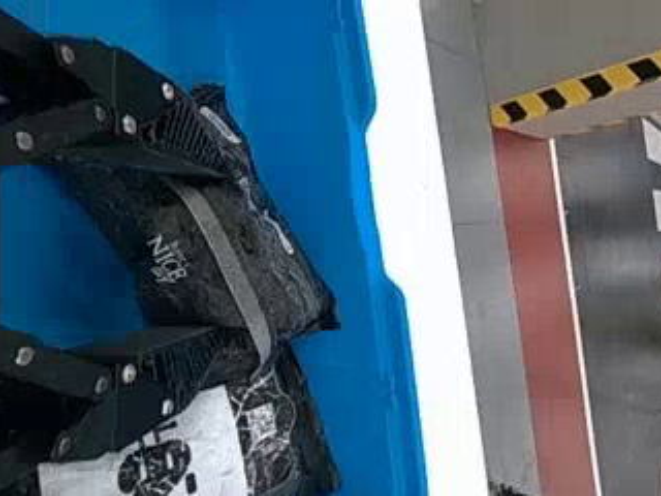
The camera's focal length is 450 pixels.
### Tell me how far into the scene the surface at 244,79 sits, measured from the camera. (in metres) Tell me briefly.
Maybe 0.25 m.

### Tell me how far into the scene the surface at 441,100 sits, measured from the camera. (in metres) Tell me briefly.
Maybe 1.88 m.

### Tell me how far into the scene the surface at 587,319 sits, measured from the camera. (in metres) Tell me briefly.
Maybe 3.08 m.

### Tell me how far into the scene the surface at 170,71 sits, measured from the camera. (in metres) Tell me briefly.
Maybe 0.23 m.

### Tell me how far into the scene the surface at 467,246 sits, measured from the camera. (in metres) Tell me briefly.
Maybe 1.90 m.

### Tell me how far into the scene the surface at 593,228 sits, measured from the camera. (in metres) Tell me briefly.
Maybe 3.43 m.

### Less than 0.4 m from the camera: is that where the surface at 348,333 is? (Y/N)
Y

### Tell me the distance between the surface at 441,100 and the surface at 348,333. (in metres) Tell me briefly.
It's about 1.85 m.

